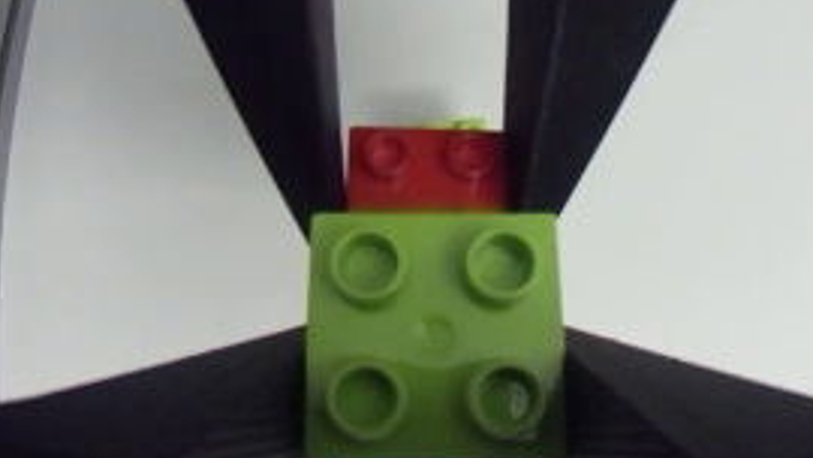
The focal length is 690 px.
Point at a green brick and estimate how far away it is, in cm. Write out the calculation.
Position in the image: (432, 338)
Edge pixels: (305, 335), (564, 335)
Span in pixels = 564 - 305 = 259 px
Physical span ≈ 3.2 cm
Depth = focal length * physical span / span in pixels = 690 * 3.2 / 259 = 8.5 cm
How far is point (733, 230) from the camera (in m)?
0.295
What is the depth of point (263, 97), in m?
0.103
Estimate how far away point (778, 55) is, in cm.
34.1
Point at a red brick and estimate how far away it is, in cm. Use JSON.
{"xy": [426, 161], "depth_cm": 13.3}
